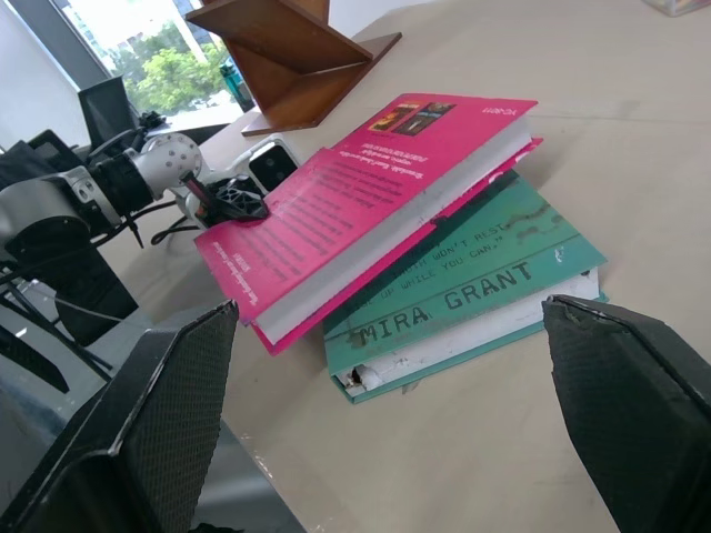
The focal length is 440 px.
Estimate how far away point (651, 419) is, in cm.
6.4
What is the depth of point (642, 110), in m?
0.329
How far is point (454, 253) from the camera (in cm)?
28.1
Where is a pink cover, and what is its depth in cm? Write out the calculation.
Pixel: (351, 185)
Opposite edges: (220, 283), (464, 96)
Size in the image = sqrt((464 - 220)^2 + (283 - 96)^2) = 307 px
Real size: about 22.5 cm
Distance from the camera = focal length * real size / size in the image = 440 * 22.5 / 307 = 32.2 cm
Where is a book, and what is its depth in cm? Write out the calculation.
Pixel: (464, 293)
Opposite edges: (345, 392), (568, 223)
Size in the image = sqrt((568 - 345)^2 + (392 - 223)^2) = 280 px
Real size: about 16.5 cm
Distance from the camera = focal length * real size / size in the image = 440 * 16.5 / 280 = 25.9 cm
